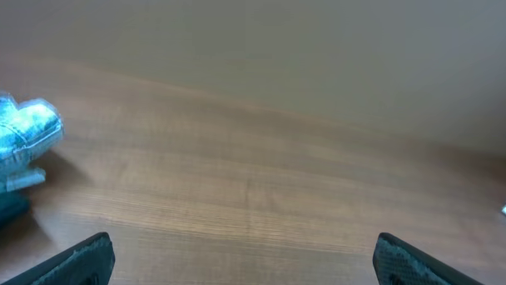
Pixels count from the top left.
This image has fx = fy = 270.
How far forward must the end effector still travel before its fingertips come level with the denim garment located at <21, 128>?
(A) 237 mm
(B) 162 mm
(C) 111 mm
(B)
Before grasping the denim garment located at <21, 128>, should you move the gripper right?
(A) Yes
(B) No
(B)
